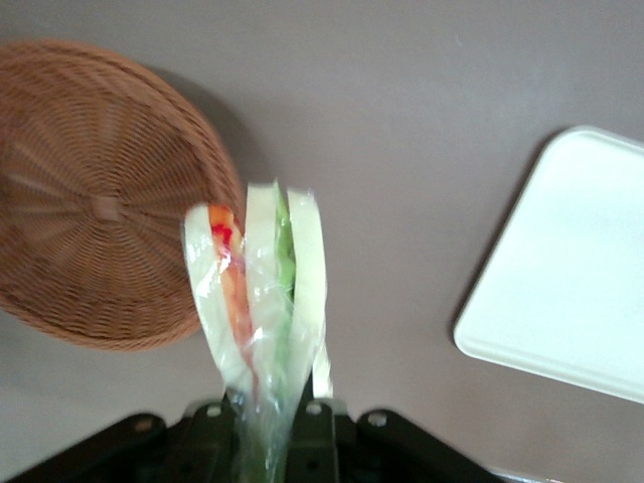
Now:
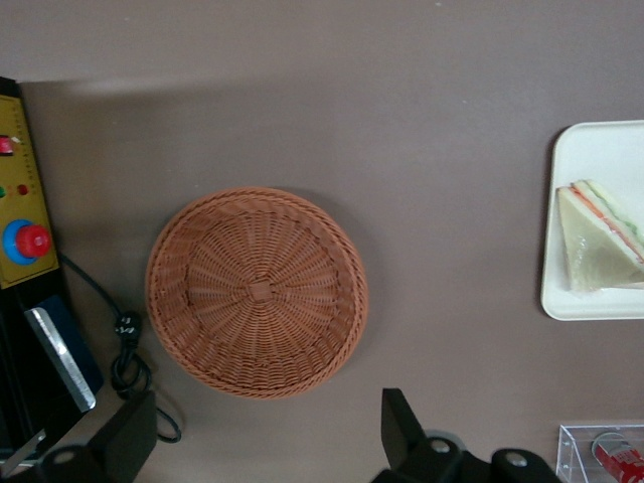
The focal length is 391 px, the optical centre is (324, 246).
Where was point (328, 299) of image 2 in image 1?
hidden
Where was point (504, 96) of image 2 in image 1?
[512, 54]
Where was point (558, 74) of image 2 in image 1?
[592, 51]
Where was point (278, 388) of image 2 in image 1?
[101, 339]
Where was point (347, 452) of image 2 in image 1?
hidden
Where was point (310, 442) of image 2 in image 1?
[139, 401]
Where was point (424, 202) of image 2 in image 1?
[358, 163]
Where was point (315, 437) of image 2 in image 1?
[147, 397]
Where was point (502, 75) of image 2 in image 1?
[521, 23]
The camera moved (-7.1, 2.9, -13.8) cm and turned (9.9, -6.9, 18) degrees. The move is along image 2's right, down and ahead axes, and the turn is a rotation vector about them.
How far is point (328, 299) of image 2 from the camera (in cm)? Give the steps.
In image 1: hidden, so can't triangulate
Estimated depth ≈ 54.4 cm
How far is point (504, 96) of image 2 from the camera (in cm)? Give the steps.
In image 1: (512, 54)
Lens distortion: small
Corrected for the turn = (512, 54) rotated by (-9.9, 6.9, -18) degrees = (496, 70)
Shift in y = 70 − 96 = -26 px
Pixels from centre = 70 − 246 = -176 px
Depth = (focal length × move down − pixels from centre × move ahead) / shift = (391 × 2.9 − (-176) × (-13.8)) / (-26) = (1133.9 − 2428.8) / (-26) = -1294.9 / (-26) = 49.8 cm
